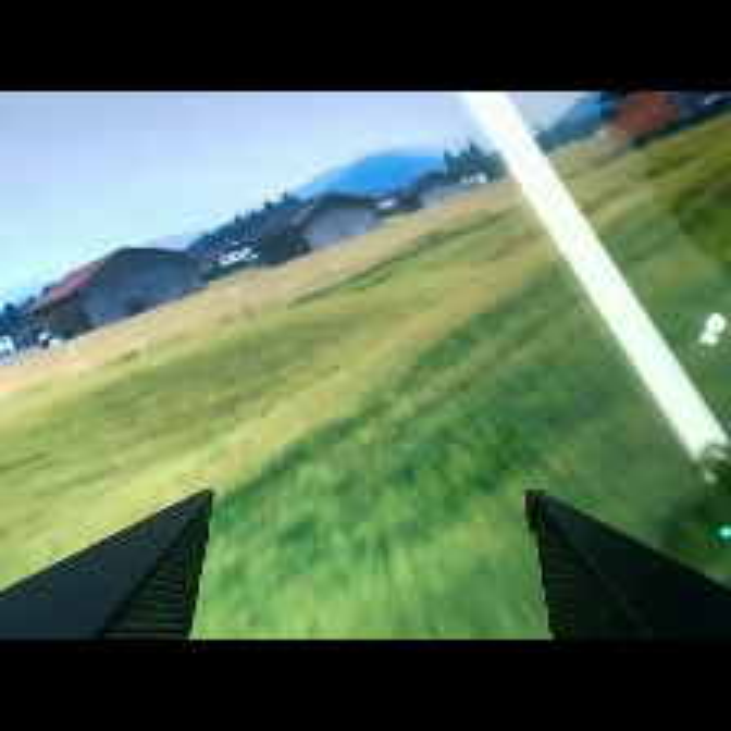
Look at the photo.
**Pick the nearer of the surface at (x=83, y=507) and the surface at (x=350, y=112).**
The surface at (x=83, y=507).

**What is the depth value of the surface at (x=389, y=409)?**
50.7 centimetres.

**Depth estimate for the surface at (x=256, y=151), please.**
54.5 centimetres.

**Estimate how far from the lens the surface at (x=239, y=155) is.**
54.1 centimetres.

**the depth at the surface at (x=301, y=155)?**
55.2 centimetres.

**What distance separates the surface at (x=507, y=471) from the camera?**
51.3 centimetres.

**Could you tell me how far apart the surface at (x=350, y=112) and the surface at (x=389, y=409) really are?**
22.7 centimetres.

